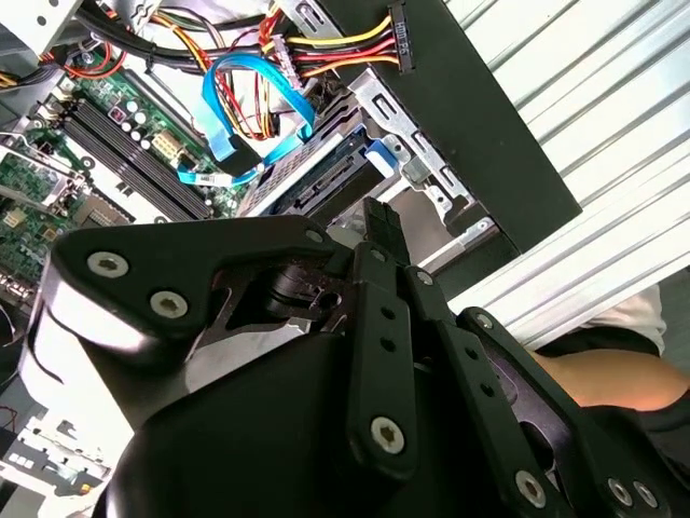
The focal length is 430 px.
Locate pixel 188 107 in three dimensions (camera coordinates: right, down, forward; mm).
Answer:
(-124, -120, 339)

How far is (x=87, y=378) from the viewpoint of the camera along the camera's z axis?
6.9cm

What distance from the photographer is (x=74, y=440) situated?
0.37m

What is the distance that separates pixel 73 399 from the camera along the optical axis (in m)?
0.07

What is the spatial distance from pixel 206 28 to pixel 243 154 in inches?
7.28

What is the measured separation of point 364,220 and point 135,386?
0.10 metres

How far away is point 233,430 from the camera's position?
0.205 ft

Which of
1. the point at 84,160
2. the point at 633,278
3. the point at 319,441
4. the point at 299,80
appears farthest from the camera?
the point at 633,278

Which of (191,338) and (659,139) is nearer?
(191,338)

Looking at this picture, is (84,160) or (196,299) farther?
(84,160)

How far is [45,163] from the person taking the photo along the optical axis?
1.111ft

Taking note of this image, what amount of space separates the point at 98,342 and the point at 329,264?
0.200 ft

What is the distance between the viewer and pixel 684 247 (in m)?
0.42

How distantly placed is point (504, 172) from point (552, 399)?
0.12 m

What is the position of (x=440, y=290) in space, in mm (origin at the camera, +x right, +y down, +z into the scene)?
(29, 10, 129)

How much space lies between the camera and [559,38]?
1.067ft

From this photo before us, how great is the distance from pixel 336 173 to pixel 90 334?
0.16m

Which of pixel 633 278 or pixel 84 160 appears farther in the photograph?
pixel 633 278

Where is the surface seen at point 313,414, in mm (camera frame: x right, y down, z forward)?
(-5, 27, 71)

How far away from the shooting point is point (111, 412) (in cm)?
6.7

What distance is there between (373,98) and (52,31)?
0.14 m

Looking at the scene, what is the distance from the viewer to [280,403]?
70mm

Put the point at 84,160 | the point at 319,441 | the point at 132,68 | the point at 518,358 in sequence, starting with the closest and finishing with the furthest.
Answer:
the point at 319,441, the point at 518,358, the point at 132,68, the point at 84,160
